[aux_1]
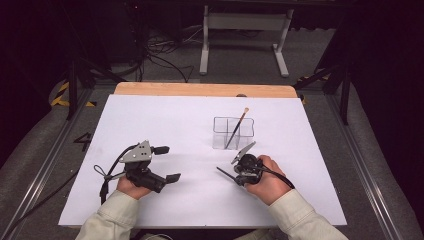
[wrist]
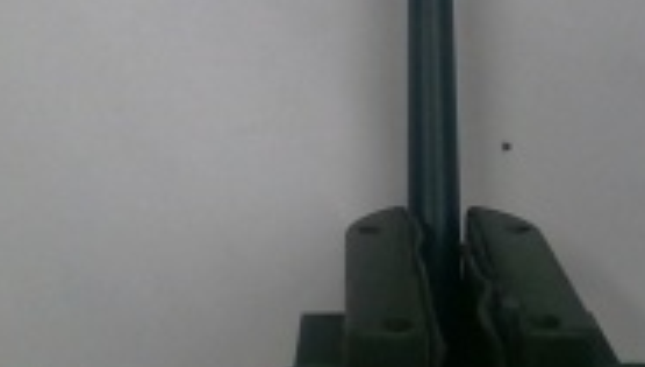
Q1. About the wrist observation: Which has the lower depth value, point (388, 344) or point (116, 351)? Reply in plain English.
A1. Point (388, 344), I think.

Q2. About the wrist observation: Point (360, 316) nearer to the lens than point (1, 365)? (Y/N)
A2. Y.

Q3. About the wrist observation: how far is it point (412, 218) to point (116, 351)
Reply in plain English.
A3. About 57 mm apart.

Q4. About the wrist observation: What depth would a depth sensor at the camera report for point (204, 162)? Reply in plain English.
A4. I'd say 124 mm.

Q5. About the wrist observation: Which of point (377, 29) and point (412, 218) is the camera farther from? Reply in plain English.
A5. Point (377, 29) is further.

